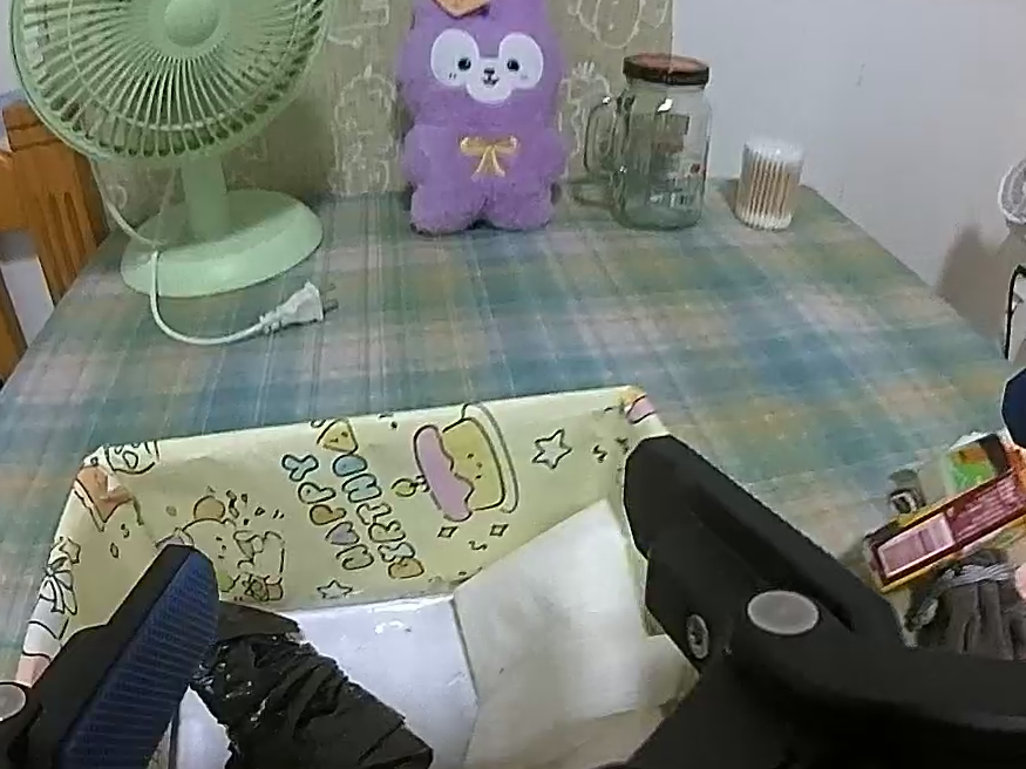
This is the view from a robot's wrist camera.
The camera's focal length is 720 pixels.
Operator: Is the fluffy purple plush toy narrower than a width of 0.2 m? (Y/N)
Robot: Y
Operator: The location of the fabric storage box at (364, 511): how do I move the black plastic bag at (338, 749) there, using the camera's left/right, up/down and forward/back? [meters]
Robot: 0.002 right; 0.064 up; 0.055 forward
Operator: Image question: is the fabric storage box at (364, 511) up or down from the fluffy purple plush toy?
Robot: down
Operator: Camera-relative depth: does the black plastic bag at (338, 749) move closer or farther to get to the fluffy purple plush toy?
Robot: farther
